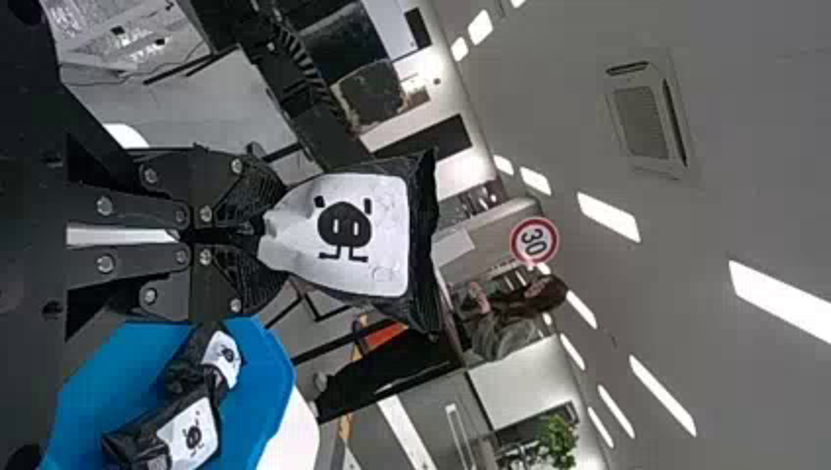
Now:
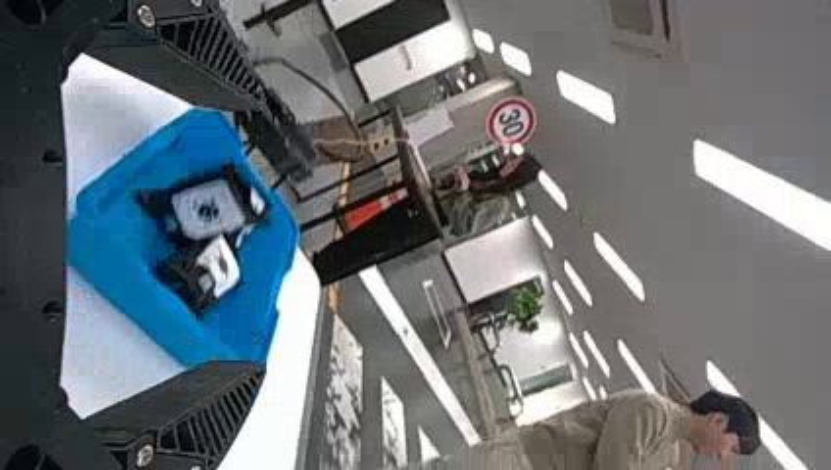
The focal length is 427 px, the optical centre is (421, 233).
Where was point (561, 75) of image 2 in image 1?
[581, 196]
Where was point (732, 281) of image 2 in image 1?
[802, 420]
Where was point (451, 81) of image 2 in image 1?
[474, 200]
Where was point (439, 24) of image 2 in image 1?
[462, 150]
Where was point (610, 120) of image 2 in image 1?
[635, 239]
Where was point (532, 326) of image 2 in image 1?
[567, 461]
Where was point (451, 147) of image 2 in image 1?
[474, 267]
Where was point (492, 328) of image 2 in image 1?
[522, 462]
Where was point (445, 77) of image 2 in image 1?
[468, 196]
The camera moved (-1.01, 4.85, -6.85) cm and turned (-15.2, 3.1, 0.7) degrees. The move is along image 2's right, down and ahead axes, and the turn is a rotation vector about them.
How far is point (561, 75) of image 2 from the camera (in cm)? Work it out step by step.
Same point in image 1: (581, 196)
Lens distortion: small
Without the rotation = (581, 196) rotated by (15.2, -3.1, -0.7) degrees = (563, 76)
Disparity in x = 563 - 561 = 2 px, too small to triangulate
Depth: about 441.1 cm
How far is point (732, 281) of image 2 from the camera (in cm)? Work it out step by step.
Same point in image 1: (802, 420)
Lens distortion: small
Without the rotation = (802, 420) rotated by (15.2, -3.1, -0.7) degrees = (739, 288)
Disparity in x = 739 - 732 = 7 px, too small to triangulate
Depth: about 309.4 cm
